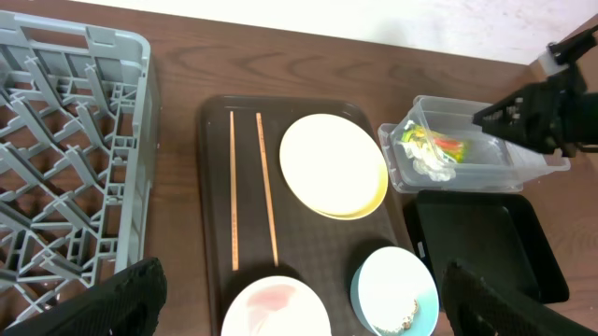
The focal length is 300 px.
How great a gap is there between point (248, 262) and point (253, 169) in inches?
5.27

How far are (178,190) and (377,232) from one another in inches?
11.63

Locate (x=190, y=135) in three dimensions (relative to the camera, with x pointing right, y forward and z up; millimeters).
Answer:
(-162, 443, 48)

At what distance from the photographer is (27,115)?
313mm

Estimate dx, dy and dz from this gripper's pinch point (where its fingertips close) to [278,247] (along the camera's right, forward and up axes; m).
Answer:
(-0.028, 0.312, -0.073)

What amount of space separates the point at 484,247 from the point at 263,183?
0.401 metres

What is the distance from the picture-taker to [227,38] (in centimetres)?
55.5

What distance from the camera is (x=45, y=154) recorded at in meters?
0.363

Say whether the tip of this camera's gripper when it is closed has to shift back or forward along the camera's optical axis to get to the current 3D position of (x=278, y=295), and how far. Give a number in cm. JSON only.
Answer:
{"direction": "forward", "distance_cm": 26.0}

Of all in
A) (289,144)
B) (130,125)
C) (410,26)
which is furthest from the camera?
(410,26)

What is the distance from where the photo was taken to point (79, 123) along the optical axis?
0.379m

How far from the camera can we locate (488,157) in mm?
638

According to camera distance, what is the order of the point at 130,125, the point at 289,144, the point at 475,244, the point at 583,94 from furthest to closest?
1. the point at 475,244
2. the point at 289,144
3. the point at 130,125
4. the point at 583,94

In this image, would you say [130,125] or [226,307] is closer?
[226,307]

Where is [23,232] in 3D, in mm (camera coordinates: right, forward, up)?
(-290, 315, -68)

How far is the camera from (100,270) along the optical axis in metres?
0.327

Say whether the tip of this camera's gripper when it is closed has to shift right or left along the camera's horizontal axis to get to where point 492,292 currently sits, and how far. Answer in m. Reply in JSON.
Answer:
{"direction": "right", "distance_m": 0.048}

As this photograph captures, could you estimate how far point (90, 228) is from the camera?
33.5 cm

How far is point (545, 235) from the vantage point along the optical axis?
1.945 feet

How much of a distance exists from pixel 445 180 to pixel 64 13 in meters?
0.678

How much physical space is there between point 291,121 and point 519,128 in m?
0.316

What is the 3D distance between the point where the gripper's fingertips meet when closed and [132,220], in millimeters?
243

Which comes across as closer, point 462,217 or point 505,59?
point 462,217

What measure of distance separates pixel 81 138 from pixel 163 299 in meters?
0.381

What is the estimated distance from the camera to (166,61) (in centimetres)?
49.0

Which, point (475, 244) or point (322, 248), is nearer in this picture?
point (322, 248)

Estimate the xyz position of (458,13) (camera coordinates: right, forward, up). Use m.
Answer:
(0.346, 0.661, 0.341)
